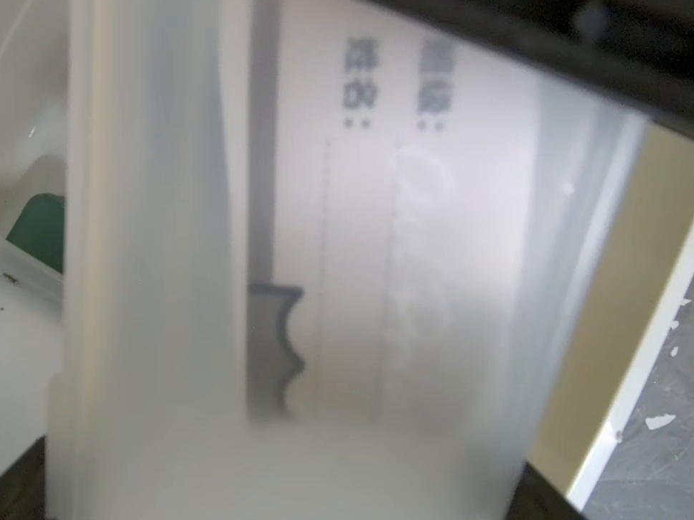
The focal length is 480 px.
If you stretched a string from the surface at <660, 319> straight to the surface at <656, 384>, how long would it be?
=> ~12.2 cm
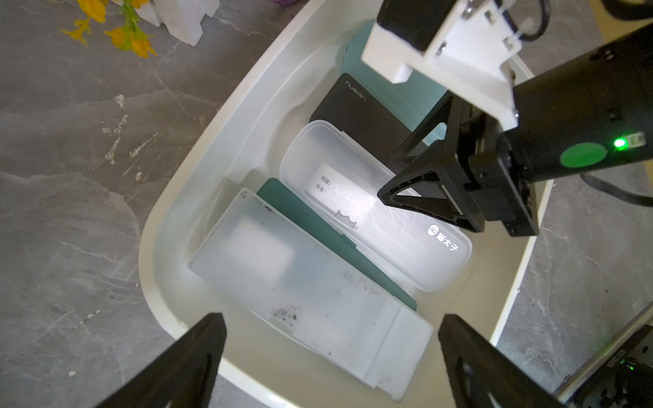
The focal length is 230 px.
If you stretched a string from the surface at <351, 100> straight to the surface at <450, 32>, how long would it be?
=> ~14.1 cm
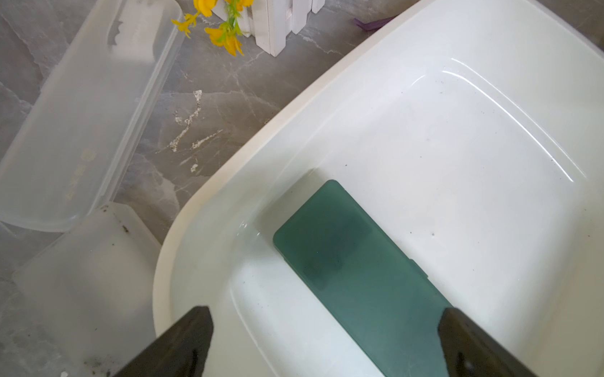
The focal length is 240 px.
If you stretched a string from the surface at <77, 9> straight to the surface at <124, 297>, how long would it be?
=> ~26.5 cm
